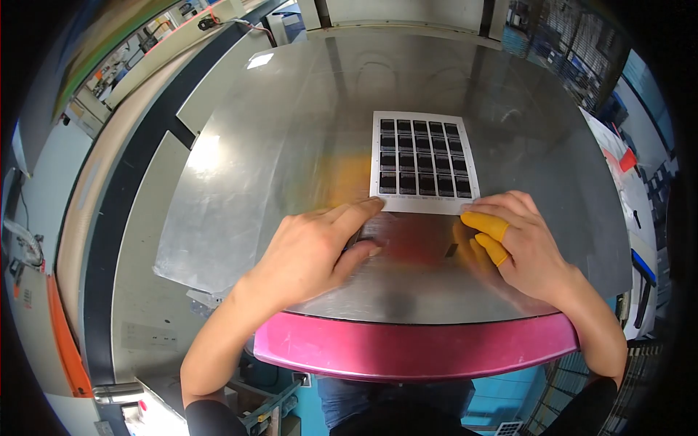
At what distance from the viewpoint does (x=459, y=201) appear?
0.258m

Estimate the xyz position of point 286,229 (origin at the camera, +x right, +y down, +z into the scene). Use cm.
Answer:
(-5.8, 0.2, 22.0)

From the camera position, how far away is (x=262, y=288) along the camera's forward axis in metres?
0.201

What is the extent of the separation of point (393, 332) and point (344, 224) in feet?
0.427

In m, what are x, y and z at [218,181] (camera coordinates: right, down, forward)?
(-0.214, -0.078, 0.333)

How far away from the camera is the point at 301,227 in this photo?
209mm

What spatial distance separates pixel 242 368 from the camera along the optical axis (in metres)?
0.998

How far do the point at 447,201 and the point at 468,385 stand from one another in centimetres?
47.7

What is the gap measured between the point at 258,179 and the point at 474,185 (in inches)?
12.24

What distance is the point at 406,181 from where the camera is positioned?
0.279 metres

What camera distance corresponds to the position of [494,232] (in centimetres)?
19.0

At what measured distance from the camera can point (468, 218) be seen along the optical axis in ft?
0.740

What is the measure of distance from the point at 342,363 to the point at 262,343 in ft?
0.327

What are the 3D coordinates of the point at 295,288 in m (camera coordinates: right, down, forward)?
(-0.045, 0.058, 0.201)

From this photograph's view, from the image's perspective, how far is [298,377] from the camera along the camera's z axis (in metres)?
0.938

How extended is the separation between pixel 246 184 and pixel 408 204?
0.239 metres

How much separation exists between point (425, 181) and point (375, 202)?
9.2cm

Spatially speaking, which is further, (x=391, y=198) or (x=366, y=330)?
(x=391, y=198)

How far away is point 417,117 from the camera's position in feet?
1.030
